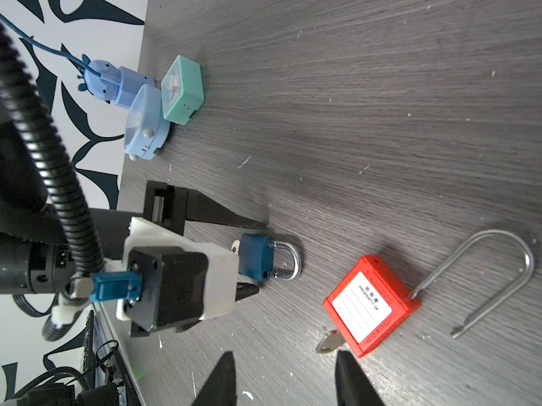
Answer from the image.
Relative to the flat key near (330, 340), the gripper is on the left.
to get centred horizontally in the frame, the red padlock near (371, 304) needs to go left.
